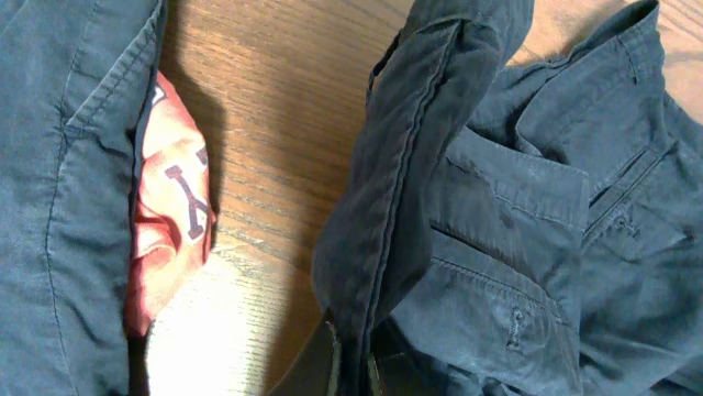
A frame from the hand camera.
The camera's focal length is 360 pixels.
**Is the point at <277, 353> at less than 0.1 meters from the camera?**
No.

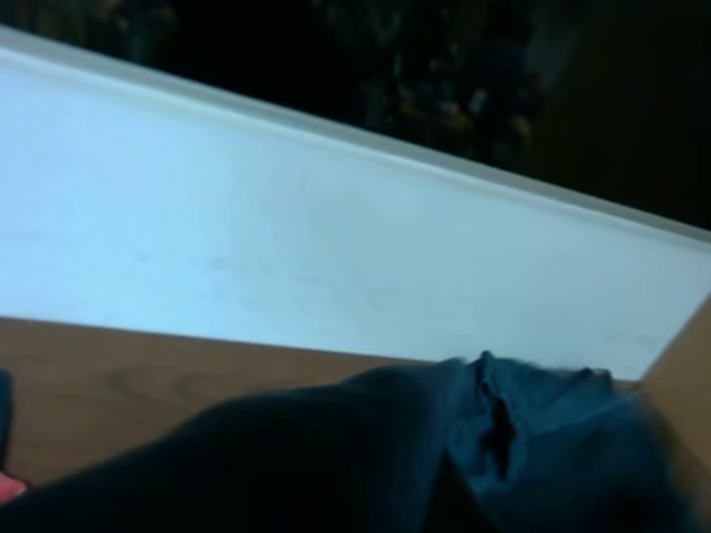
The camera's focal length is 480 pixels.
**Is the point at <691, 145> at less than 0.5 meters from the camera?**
No.

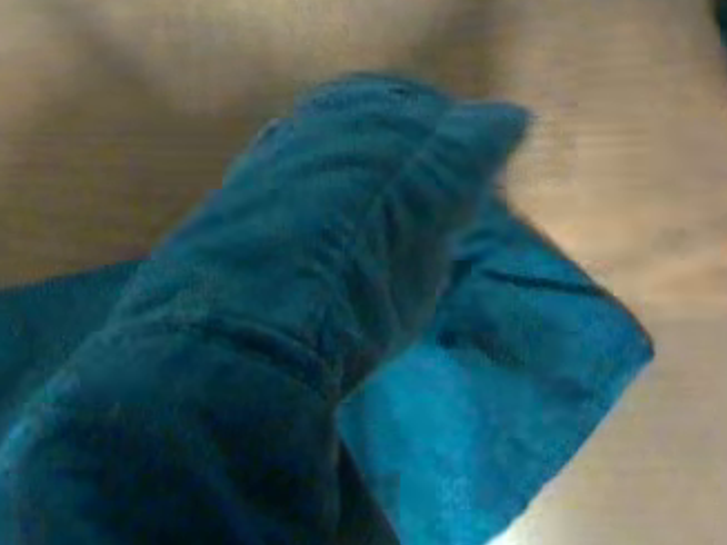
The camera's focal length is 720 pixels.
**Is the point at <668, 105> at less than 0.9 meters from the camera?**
Yes.

